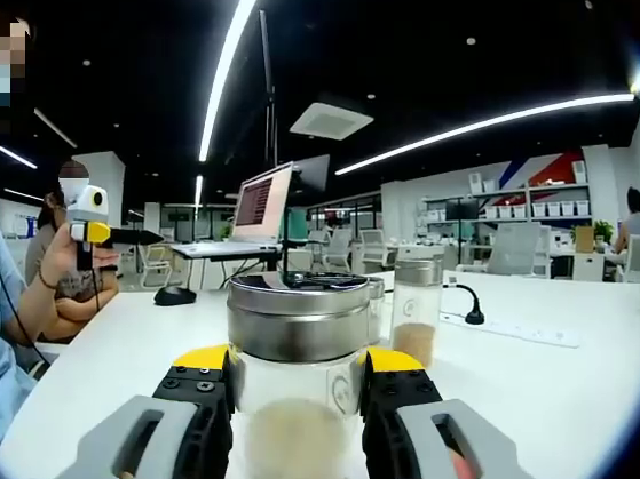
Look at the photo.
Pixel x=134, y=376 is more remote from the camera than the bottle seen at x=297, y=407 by 9.7cm.
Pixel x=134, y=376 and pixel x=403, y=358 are 25.7cm apart.
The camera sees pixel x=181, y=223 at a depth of 467.1cm.
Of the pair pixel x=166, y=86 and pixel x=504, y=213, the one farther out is pixel x=504, y=213.
